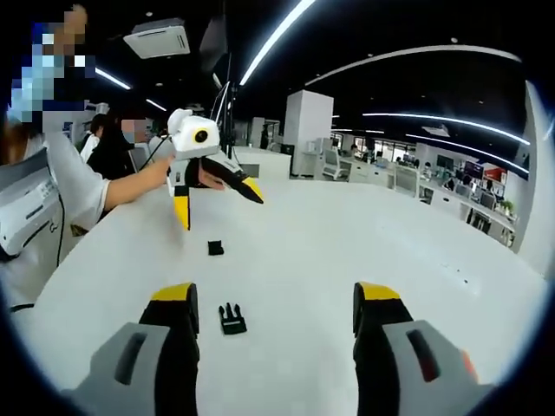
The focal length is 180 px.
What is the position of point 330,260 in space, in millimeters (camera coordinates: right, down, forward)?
(75, 74, 243)

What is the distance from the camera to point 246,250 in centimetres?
24.7

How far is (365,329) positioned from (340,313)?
0.332 ft

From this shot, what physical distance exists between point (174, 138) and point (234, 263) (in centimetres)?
22.1

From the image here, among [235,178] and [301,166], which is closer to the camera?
[235,178]

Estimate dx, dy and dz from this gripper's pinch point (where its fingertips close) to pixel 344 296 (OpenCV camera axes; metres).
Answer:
(0.063, 0.043, 0.047)

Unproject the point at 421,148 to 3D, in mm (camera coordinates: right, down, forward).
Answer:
(4049, -1664, 3785)

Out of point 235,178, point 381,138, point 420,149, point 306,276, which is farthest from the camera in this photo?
point 381,138

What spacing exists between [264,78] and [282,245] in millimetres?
5131

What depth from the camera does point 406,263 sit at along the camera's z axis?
0.236 m

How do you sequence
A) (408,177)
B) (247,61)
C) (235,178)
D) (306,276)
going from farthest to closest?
(247,61) > (408,177) > (235,178) > (306,276)

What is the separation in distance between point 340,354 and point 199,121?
0.342m

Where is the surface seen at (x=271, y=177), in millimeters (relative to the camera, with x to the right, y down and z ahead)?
(-67, -383, 2287)

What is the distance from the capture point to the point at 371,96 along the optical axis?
365.4 centimetres

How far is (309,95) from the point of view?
4338 mm

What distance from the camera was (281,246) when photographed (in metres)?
0.268

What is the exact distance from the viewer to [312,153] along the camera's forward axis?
14.633 ft

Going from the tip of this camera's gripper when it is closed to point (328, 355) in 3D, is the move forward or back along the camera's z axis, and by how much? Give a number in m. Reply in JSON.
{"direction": "back", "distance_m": 0.021}

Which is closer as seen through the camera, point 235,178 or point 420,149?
point 235,178

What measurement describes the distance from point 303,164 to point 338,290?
4.883 metres

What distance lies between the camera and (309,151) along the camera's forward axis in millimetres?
4642

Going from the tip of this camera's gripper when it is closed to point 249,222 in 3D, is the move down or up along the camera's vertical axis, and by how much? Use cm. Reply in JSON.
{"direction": "up", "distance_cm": 2.8}

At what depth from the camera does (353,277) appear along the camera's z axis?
206 millimetres

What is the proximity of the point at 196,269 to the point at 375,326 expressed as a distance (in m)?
0.194

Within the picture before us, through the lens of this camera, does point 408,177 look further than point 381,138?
No

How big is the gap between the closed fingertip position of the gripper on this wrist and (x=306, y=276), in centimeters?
8.6

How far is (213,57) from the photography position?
2.134ft
